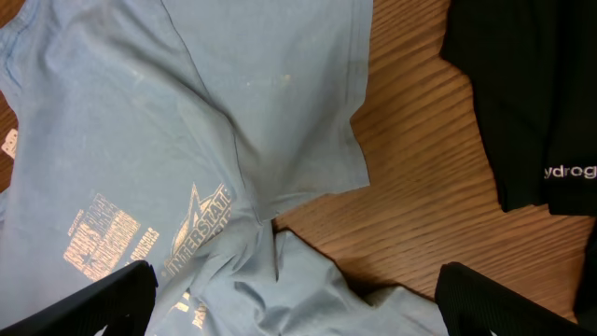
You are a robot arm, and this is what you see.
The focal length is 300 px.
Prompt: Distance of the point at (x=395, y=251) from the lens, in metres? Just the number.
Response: 0.273

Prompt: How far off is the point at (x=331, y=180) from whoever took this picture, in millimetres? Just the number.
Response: 259

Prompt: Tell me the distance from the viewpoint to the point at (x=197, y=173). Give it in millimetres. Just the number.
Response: 270

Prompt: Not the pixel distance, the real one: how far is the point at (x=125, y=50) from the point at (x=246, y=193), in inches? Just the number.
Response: 6.1

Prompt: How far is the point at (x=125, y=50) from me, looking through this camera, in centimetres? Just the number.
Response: 24.6

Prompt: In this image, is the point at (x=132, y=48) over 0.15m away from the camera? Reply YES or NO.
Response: YES.

